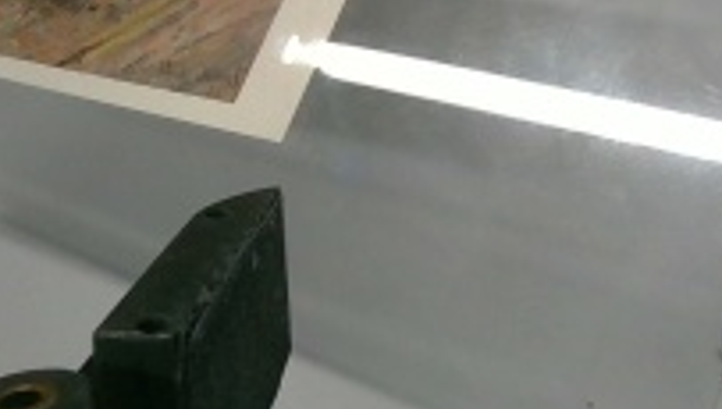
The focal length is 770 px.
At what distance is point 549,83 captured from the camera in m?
0.207

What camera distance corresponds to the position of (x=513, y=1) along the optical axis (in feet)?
0.757

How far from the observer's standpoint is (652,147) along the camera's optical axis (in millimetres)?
183

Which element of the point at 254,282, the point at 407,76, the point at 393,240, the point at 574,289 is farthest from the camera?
the point at 407,76

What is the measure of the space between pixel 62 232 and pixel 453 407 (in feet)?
0.443

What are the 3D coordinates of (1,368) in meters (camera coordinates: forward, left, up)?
(0.215, 0.094, -0.043)

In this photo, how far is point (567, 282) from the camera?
17.1 centimetres

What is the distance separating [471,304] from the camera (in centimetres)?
17.6

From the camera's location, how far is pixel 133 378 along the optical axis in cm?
7.2

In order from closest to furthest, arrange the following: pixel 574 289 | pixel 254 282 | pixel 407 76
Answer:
pixel 254 282 → pixel 574 289 → pixel 407 76

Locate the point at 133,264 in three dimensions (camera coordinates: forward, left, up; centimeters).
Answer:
(22.1, 6.2, -1.7)

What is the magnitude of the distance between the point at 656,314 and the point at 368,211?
78 mm

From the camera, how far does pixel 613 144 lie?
18.8 centimetres

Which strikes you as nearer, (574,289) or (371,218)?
(574,289)

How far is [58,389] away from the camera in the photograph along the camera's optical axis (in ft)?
0.233

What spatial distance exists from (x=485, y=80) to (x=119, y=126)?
0.122 meters

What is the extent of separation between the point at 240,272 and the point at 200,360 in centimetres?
1.4

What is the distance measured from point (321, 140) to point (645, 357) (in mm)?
110

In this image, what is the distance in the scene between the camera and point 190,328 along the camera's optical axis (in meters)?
0.073

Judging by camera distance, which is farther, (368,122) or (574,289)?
(368,122)

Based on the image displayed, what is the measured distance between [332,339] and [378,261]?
0.074 ft

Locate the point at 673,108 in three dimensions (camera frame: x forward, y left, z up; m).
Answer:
(0.188, -0.079, 0.024)

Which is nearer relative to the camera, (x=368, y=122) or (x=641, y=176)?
(x=641, y=176)
